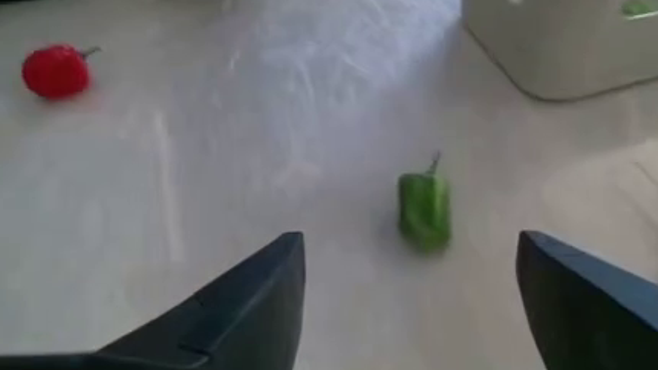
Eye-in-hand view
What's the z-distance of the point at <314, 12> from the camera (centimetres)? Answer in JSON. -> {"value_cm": 37.6}
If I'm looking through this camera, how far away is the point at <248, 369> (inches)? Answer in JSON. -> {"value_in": 2.8}
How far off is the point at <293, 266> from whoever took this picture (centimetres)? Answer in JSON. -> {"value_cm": 9.1}
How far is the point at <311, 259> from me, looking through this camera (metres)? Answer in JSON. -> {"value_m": 0.234}
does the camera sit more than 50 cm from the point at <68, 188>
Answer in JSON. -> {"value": false}
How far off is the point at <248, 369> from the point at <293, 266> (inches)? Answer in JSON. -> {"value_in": 0.9}
